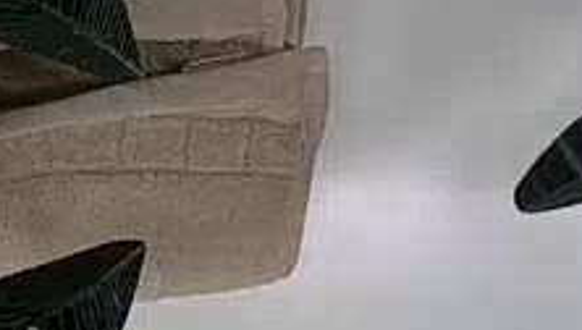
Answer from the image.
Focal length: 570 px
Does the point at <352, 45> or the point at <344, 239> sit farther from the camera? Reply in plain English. In terms of distance to the camera, between the point at <352, 45> and the point at <344, 239> the larger belongs to the point at <344, 239>.
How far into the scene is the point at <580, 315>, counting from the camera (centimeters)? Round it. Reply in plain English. The z-distance from the camera to the point at <580, 315> is 54 cm.
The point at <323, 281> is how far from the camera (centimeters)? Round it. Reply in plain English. Seen from the camera, the point at <323, 281> lies at a depth of 41 cm.
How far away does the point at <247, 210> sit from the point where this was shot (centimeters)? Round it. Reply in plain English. The camera sees the point at <247, 210> at a depth of 30 cm.
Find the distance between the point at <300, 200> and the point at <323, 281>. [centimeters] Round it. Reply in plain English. As the crow flies, the point at <300, 200> to the point at <323, 281> is 13 cm.
